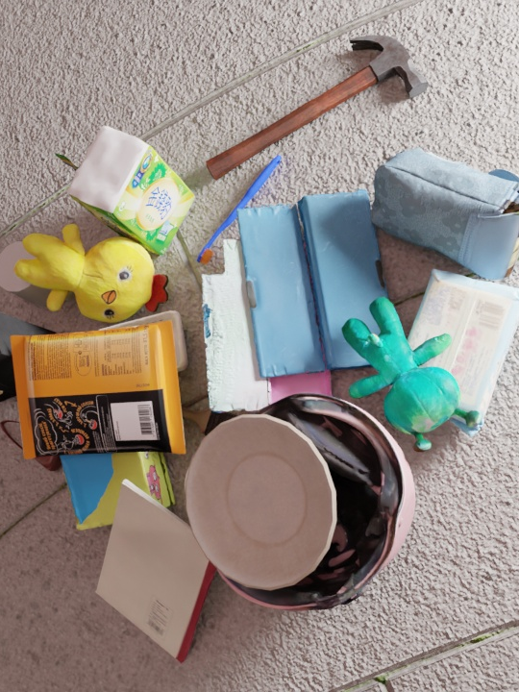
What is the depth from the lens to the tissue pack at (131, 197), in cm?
119.3
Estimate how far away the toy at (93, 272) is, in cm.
120.8
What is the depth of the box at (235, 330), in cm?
111.4
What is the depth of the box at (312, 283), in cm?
110.1
